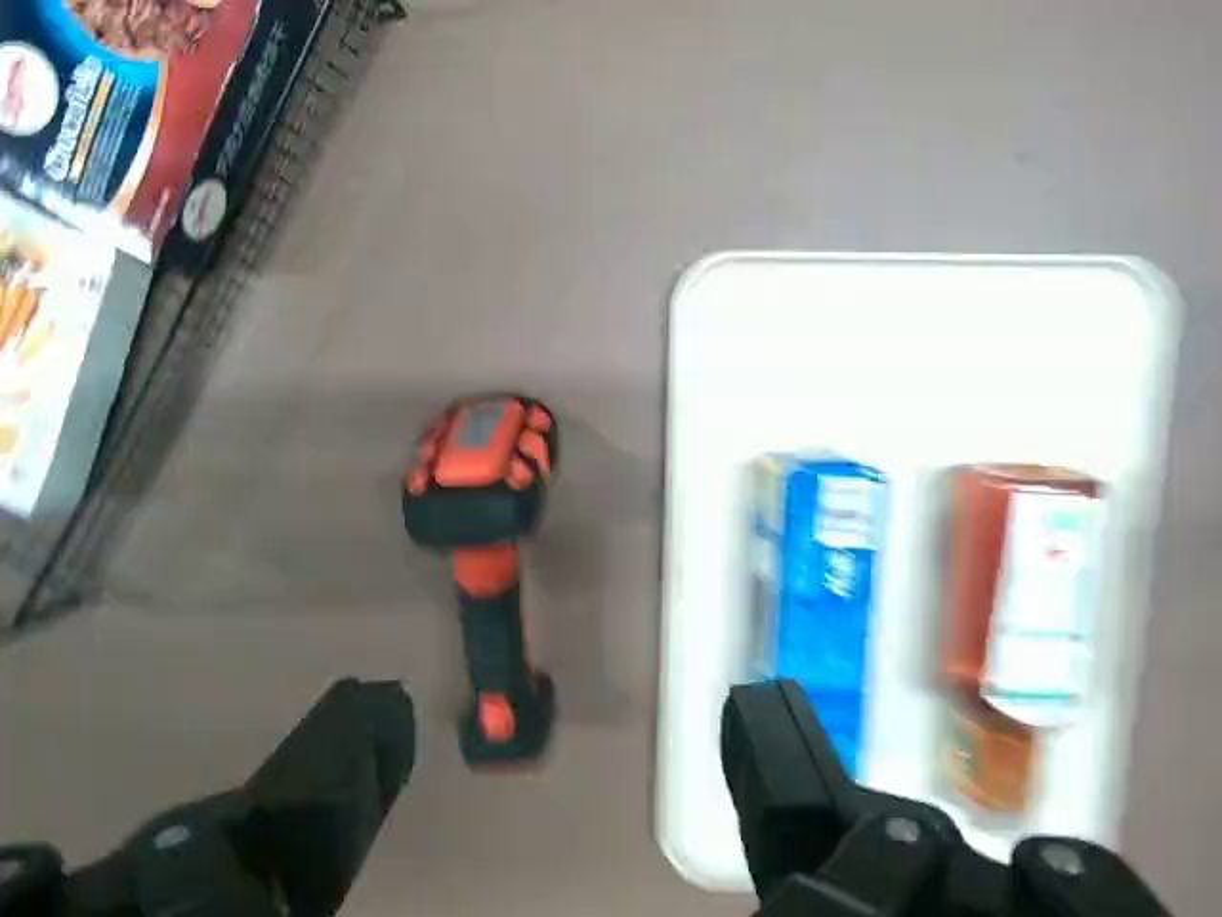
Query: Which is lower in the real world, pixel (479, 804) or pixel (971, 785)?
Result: pixel (479, 804)
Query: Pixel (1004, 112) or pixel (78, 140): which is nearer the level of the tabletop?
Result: pixel (1004, 112)
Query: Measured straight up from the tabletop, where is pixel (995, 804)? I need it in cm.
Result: 4.5
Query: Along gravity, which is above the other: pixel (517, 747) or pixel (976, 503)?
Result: pixel (517, 747)
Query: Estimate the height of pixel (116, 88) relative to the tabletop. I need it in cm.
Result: 5.5
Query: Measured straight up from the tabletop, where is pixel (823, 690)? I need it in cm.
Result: 5.7
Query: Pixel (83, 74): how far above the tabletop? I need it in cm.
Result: 5.5
